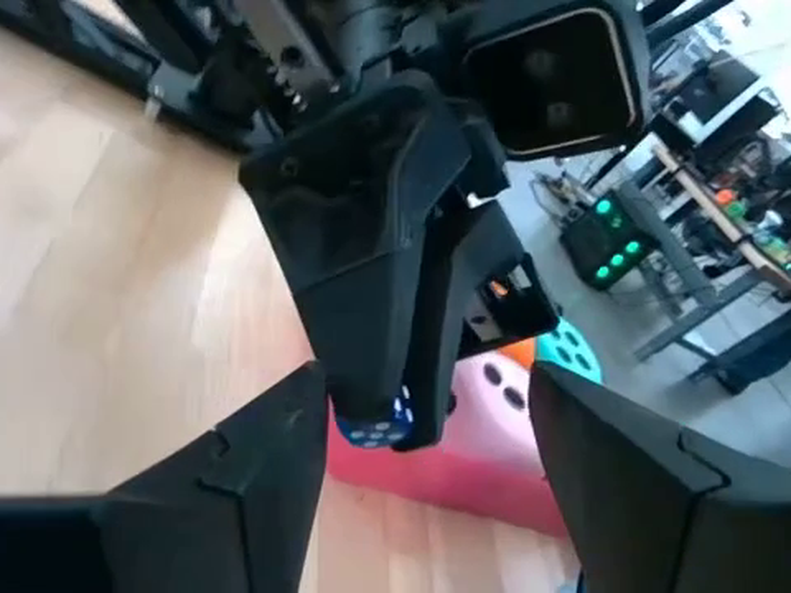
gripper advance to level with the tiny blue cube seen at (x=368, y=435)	0.3 in
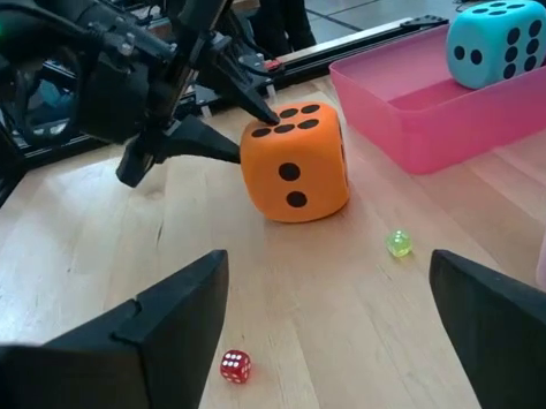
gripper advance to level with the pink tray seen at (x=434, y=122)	8.6 in
